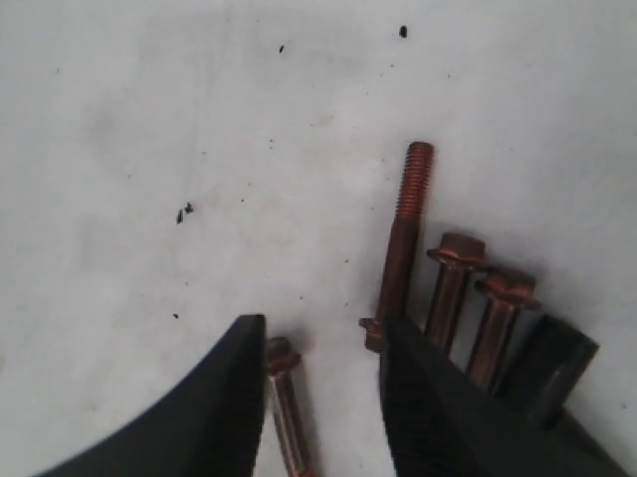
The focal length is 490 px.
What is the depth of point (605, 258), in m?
0.16
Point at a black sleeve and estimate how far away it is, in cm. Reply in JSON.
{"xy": [552, 363], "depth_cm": 15.2}
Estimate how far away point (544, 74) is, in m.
0.17
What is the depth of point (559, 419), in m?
0.15
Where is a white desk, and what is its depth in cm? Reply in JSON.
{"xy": [150, 149], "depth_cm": 20.8}
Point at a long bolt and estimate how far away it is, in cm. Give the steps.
Position in the image: (403, 239)
Edge pixels: (372, 351), (430, 144)
Size in pixels = √((430 − 372)² + (351 − 144)²) = 215 px
Physical size ≈ 7.5 cm
Depth = focal length × physical size ÷ size in pixels = 490 × 7.5 ÷ 215 = 17.1 cm
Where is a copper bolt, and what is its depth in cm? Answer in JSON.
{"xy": [284, 393], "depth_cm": 18.2}
